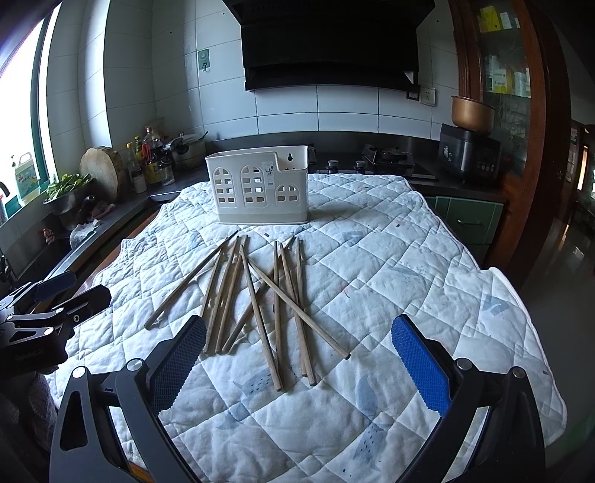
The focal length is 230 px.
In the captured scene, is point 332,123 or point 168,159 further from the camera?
point 332,123

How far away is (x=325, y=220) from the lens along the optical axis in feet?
1.447

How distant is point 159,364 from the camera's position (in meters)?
0.065

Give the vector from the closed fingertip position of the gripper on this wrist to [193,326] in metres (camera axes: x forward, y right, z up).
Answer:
(-0.036, -0.048, 0.003)

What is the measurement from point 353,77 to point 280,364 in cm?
119.2

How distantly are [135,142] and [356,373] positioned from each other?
4.164 feet

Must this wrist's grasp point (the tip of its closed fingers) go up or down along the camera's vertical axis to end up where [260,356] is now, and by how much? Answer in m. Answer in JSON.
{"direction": "down", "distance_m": 0.067}

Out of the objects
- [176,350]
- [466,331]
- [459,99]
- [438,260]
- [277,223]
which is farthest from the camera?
[459,99]

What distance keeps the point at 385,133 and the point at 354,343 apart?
3.904 feet

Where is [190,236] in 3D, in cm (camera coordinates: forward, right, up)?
(42.2, -21.1, 3.3)

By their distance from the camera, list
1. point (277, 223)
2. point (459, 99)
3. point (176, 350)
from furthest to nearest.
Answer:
point (459, 99) > point (277, 223) > point (176, 350)

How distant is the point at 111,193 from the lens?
73.1 cm

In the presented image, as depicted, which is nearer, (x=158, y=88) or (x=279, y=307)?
(x=279, y=307)

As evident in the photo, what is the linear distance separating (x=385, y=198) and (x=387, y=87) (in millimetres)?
796

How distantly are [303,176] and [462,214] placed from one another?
0.724 metres

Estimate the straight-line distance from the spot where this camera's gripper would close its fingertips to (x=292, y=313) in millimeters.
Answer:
135

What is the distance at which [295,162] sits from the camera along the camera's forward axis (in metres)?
0.419

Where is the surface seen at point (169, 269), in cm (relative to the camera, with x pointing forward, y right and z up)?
(33.8, -21.0, -2.8)

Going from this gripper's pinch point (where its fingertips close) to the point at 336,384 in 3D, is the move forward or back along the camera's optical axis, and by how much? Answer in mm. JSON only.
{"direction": "forward", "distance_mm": 54}

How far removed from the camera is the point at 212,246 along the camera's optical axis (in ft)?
1.263

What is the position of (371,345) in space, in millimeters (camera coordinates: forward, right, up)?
(216, 78, -96)

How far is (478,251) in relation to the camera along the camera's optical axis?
806 millimetres

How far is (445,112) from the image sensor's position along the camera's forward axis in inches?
35.77

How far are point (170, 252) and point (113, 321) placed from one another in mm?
174

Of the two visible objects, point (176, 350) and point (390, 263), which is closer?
point (176, 350)

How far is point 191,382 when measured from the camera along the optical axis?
185 millimetres

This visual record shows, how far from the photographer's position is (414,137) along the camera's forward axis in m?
1.017
